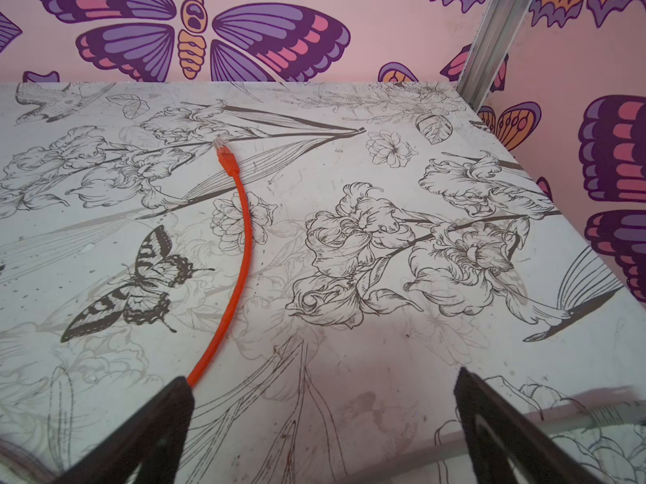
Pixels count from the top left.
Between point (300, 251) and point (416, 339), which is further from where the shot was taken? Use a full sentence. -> Of the pair point (416, 339) and point (300, 251), the one farther out is point (300, 251).
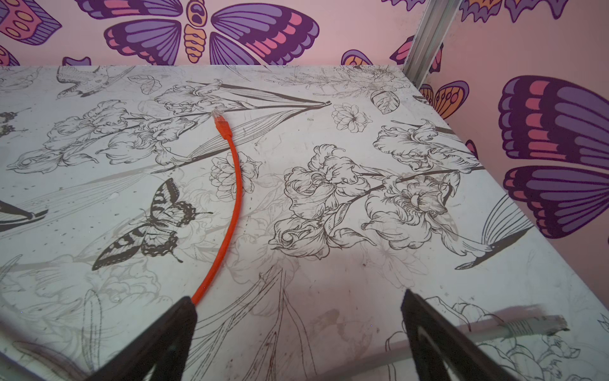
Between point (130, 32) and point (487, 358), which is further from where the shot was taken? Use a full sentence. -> Of the pair point (487, 358) and point (130, 32), the one farther out is point (130, 32).
